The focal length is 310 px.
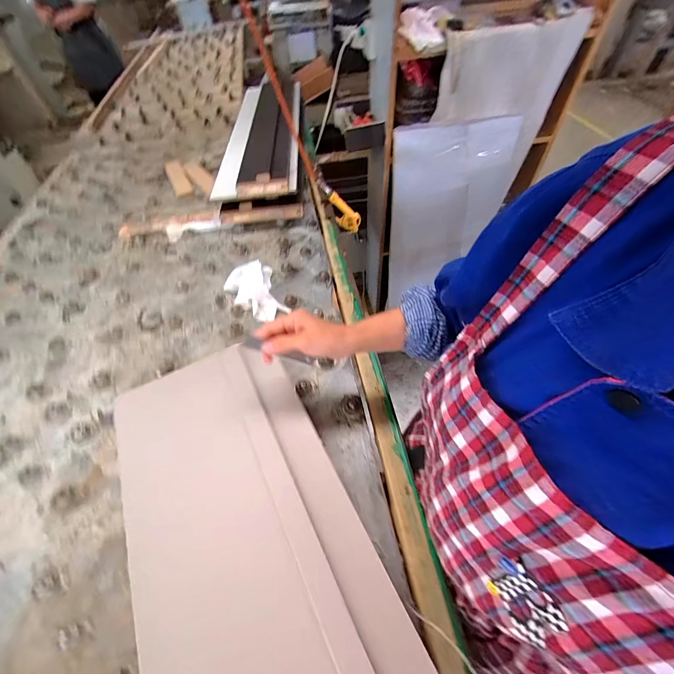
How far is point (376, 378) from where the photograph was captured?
0.56 metres

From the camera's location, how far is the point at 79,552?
411 mm

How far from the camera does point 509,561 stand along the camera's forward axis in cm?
20.9

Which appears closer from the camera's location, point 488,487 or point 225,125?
point 488,487

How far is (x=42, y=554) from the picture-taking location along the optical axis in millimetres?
414

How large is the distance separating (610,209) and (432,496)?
0.25 metres

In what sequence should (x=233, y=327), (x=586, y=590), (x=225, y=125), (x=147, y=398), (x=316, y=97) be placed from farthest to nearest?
1. (x=316, y=97)
2. (x=225, y=125)
3. (x=233, y=327)
4. (x=147, y=398)
5. (x=586, y=590)

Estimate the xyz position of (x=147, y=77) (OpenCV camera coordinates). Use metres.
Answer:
(-1.063, -1.458, 1.763)

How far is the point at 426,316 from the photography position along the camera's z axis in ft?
1.34

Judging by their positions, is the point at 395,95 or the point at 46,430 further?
the point at 395,95

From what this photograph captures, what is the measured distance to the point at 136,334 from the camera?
24.62 inches

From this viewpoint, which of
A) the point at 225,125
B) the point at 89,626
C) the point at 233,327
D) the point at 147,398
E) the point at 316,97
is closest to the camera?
the point at 89,626

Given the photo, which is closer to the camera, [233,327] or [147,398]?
[147,398]

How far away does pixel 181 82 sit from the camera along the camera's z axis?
1.79 metres

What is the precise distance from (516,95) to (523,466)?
116.8 centimetres

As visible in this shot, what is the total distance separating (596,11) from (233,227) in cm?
109.8

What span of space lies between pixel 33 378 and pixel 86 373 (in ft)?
0.29

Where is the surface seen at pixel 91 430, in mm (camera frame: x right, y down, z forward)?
(-401, 153, 512)

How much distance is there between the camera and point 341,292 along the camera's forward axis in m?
0.67

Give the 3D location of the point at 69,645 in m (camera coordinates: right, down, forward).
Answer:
(-0.302, 0.348, 0.354)

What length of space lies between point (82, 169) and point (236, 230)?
0.76 m

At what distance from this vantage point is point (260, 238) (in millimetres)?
786

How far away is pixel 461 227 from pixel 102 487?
1233 mm
